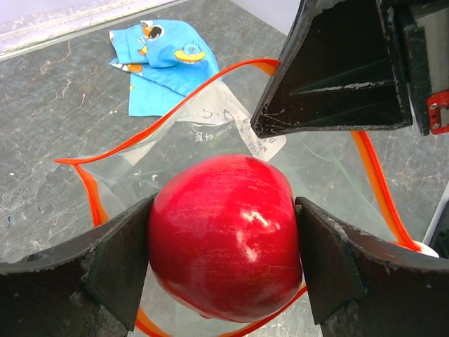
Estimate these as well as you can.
need width of the red apple @ <223, 232>
Options: 11.1 cm | 6.2 cm
Answer: 6.2 cm
